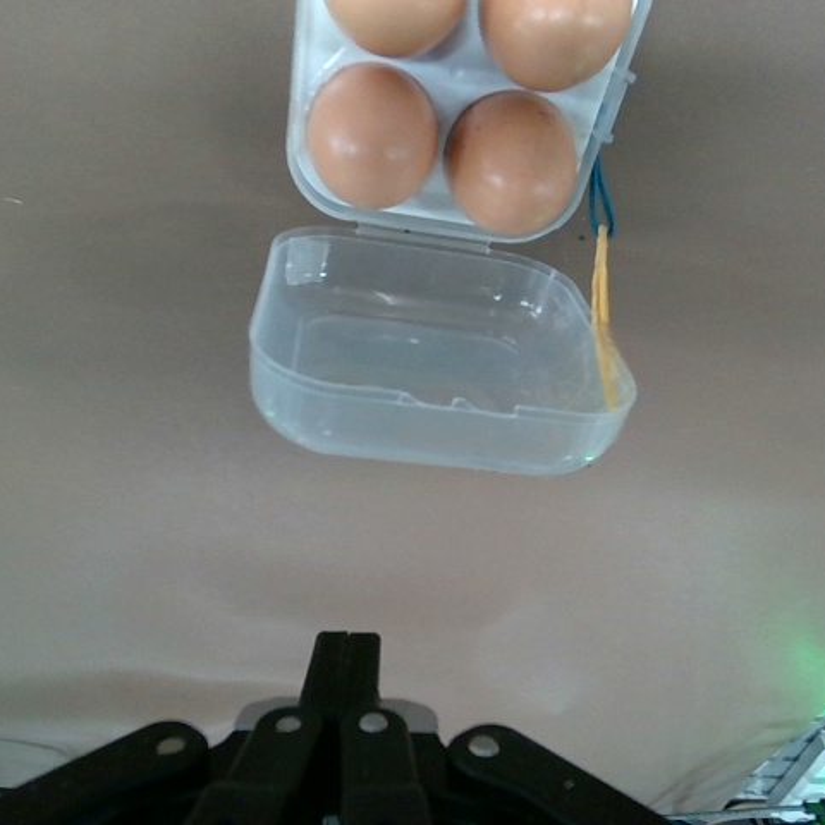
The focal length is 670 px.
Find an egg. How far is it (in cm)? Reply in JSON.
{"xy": [373, 134], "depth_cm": 20.0}
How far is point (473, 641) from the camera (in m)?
0.470
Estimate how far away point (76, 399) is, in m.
0.321
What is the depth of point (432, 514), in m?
0.383
